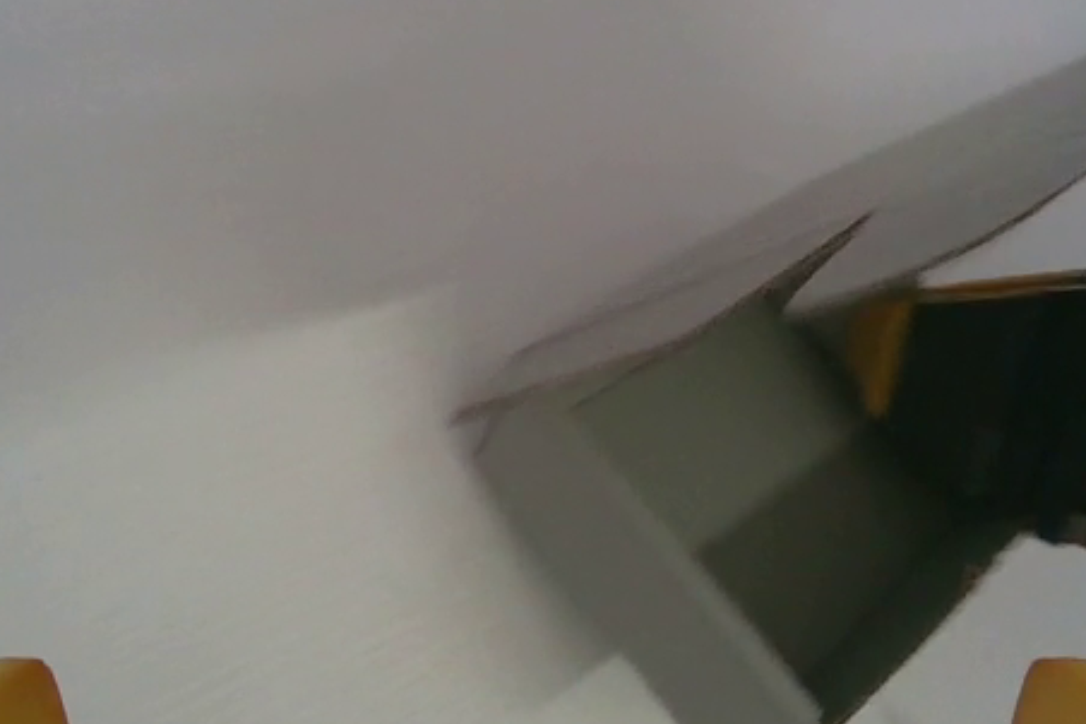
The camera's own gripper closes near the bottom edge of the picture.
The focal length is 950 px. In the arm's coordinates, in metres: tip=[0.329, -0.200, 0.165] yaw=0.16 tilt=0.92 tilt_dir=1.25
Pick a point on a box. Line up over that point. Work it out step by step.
Box: pixel (734, 499)
Going straight down, the gripper lands at: (221, 687)
Offset right in the picture: about 0.141 m
Offset up in the picture: about 0.053 m
Picture right, in the arm's axes = (cos(yaw), sin(yaw)) = (cos(0.16), sin(0.16)) = (0.987, 0.159)
Picture up, in the arm's axes = (-sin(yaw), cos(yaw)) = (-0.159, 0.987)
Move = offset right * picture right + offset up * picture up = 0.141 * (0.987, 0.159) + 0.053 * (-0.159, 0.987) = (0.131, 0.075) m
Goal = tip + move = (0.329, -0.200) + (0.131, 0.075) = (0.460, -0.125) m
Length of the move = sqrt(0.131^2 + 0.075^2) = 0.151 m
Lined up before the move (within 0.02 m)? 0.151 >= 0.02, so no
